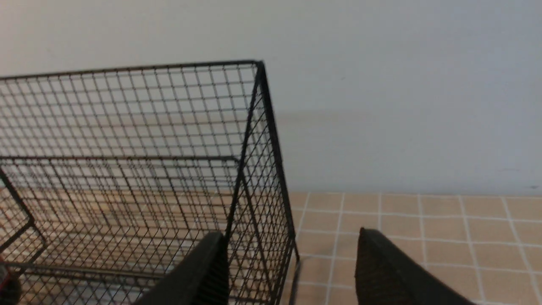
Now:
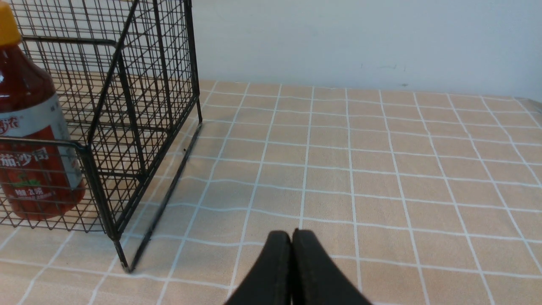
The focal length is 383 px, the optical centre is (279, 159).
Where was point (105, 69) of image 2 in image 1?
[196, 186]
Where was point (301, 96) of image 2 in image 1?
[407, 212]
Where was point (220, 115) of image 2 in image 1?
[318, 247]
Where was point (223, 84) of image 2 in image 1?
[316, 198]
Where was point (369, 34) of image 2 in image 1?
[486, 137]
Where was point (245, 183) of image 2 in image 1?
out of view
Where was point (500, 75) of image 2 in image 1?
out of view
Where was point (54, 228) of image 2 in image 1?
out of view
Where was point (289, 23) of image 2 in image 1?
[387, 132]
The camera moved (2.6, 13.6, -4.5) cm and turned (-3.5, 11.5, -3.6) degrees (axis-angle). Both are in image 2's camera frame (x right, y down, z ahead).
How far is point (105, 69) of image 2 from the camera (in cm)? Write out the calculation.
Match in image 1: (196, 186)
Lens distortion: small
With the camera's turn undone = (196, 186) rotated by (3.5, -11.5, 3.6) degrees = (110, 155)
Parallax in y = 155 − 69 = 86 px
Pixels from centre = 155 − 159 = -4 px
Depth = (focal length × move down − pixels from centre × move ahead) ÷ parallax = (383 × 13.6 − (-4) × (-4.5)) ÷ 86 = (5208.8 − 18) ÷ 86 = 5190.8 ÷ 86 = 60.4 cm
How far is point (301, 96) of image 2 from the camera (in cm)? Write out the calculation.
Match in image 1: (407, 212)
Lens distortion: small
With the camera's turn undone = (407, 212) rotated by (3.5, -11.5, 3.6) degrees = (323, 192)
Parallax in y = 192 − 96 = 96 px
Pixels from centre = 192 − 159 = 33 px
Depth = (focal length × move down − pixels from centre × move ahead) ÷ parallax = (383 × 13.6 − 33 × (-4.5)) ÷ 96 = (5208.8 − (-148.5)) ÷ 96 = 5357.3 ÷ 96 = 55.8 cm
